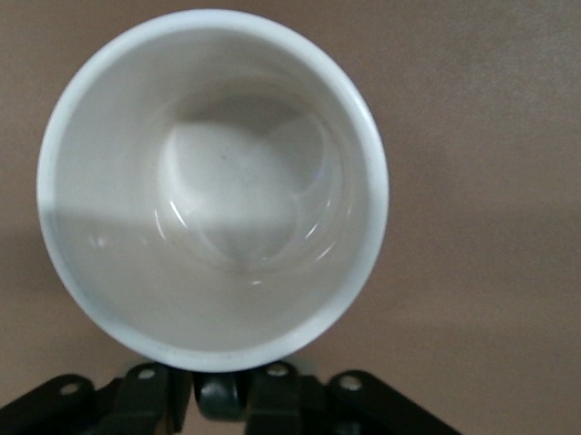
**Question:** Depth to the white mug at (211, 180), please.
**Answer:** 18.4 cm

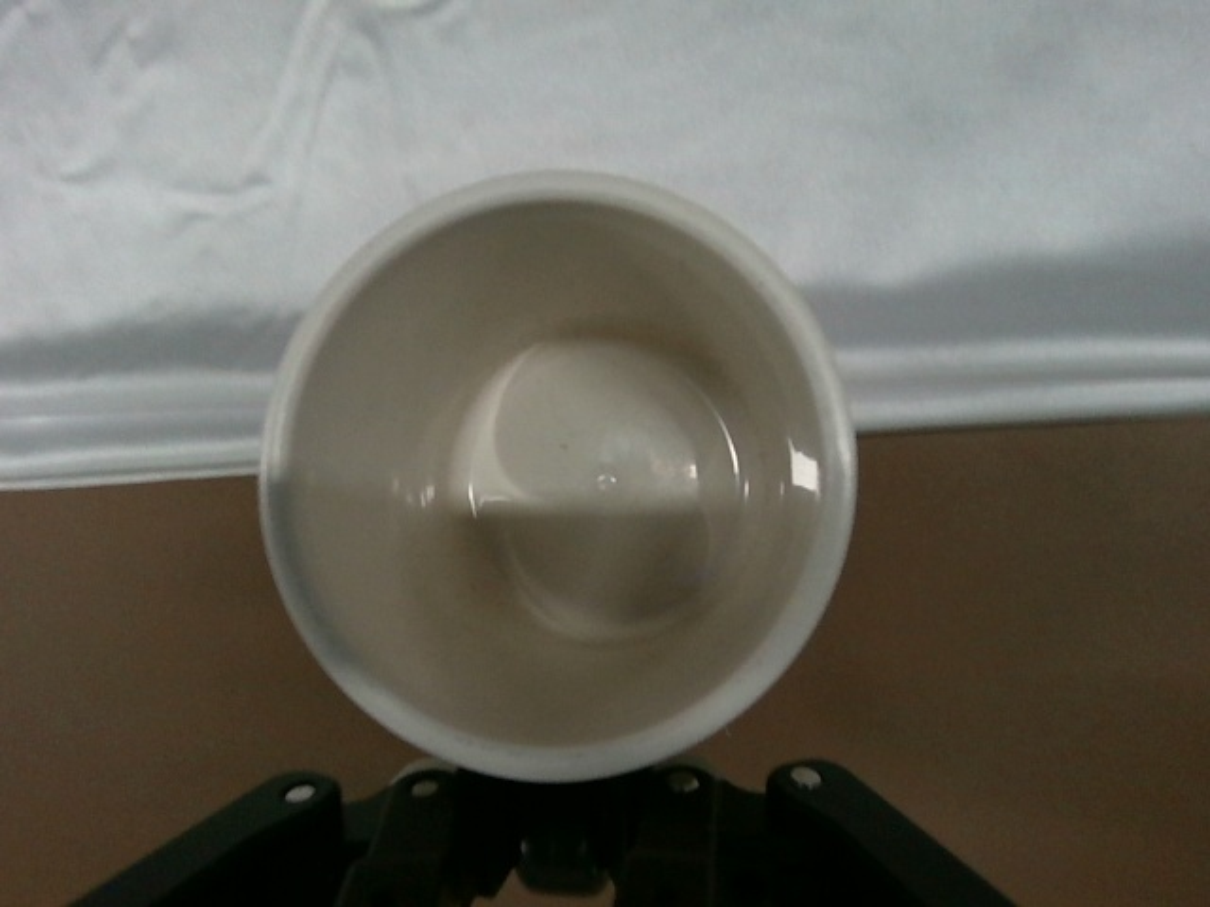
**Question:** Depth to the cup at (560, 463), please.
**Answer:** 19.3 cm

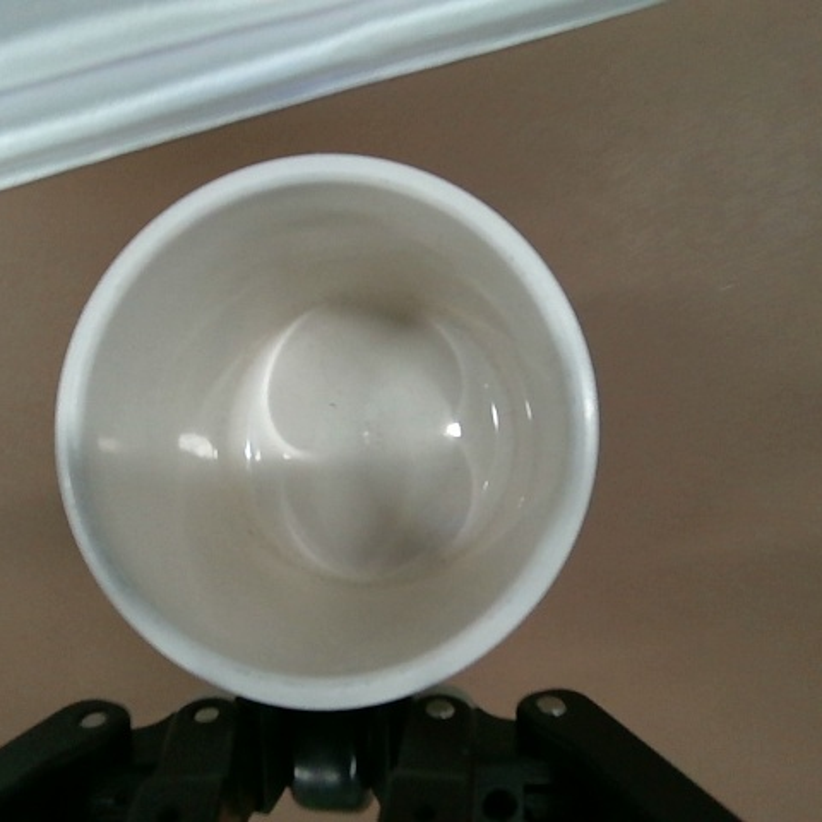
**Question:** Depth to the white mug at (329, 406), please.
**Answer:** 20.2 cm

